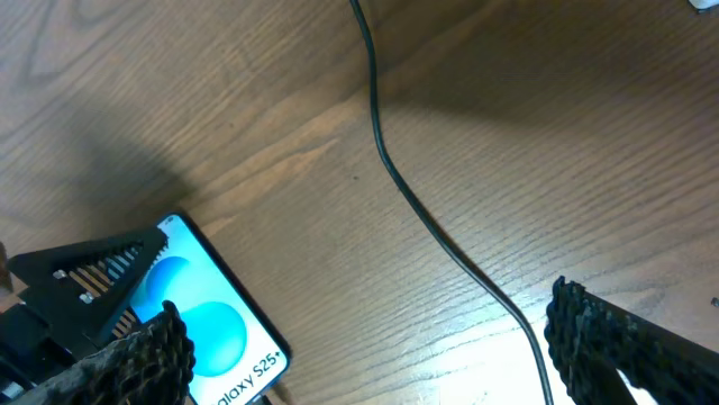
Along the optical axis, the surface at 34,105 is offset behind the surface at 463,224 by 130 millimetres.
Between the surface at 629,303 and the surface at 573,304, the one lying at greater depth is the surface at 629,303.
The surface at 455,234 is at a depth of 235 millimetres.
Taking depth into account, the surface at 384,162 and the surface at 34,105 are 369 millimetres apart.
